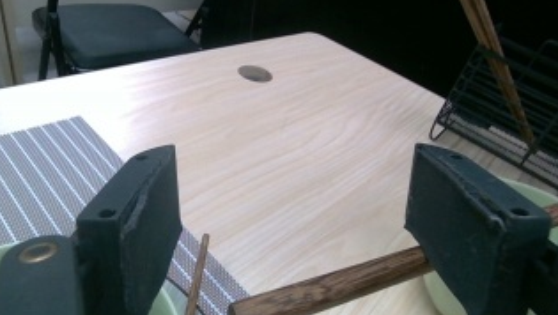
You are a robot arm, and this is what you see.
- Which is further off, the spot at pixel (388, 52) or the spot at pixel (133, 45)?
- The spot at pixel (388, 52).
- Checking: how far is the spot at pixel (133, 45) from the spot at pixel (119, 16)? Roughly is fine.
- Approx. 8 in.
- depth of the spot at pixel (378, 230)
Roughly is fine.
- Approx. 14 in.
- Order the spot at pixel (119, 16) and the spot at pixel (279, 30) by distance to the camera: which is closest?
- The spot at pixel (119, 16).
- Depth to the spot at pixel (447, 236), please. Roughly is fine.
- Approx. 3 in.
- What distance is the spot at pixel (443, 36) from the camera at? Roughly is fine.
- Approx. 42 in.
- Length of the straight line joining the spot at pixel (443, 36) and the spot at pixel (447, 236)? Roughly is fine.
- Approx. 45 in.
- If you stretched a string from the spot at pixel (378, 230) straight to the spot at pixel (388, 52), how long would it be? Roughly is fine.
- Approx. 39 in.
